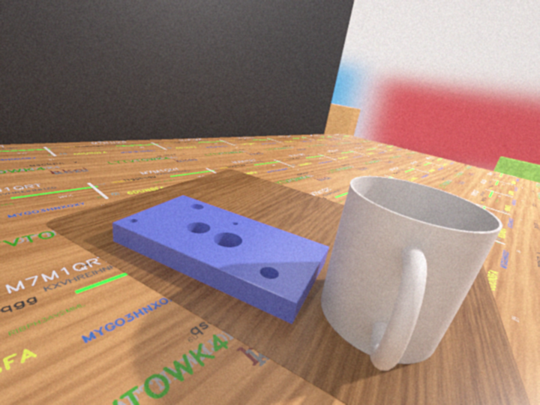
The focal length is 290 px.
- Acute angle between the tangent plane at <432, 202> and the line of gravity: 0°
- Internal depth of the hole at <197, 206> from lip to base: 0.5 centimetres
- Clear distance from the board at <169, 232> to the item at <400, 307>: 0.9 centimetres
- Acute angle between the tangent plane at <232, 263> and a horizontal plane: 0°
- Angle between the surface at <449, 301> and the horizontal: 89°
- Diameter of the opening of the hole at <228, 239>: 2.5 centimetres
